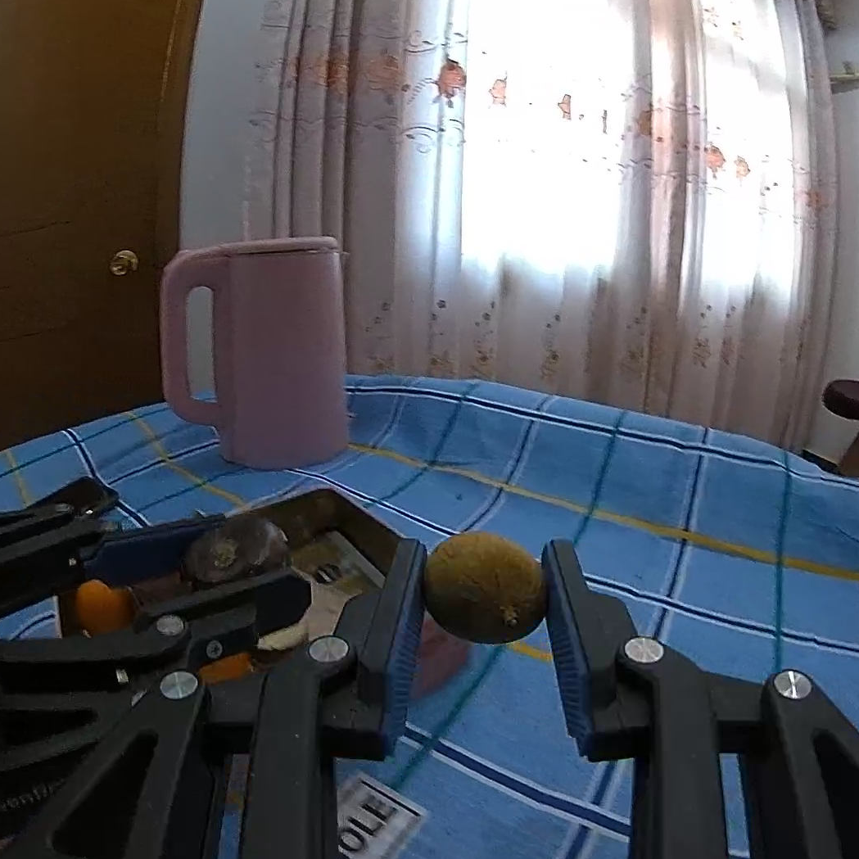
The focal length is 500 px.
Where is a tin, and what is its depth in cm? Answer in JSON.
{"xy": [352, 515], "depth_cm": 31.9}
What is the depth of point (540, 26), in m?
1.023
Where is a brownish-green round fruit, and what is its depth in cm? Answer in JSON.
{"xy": [486, 586], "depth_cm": 10.5}
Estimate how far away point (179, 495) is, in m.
0.382
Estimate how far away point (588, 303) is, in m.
1.371
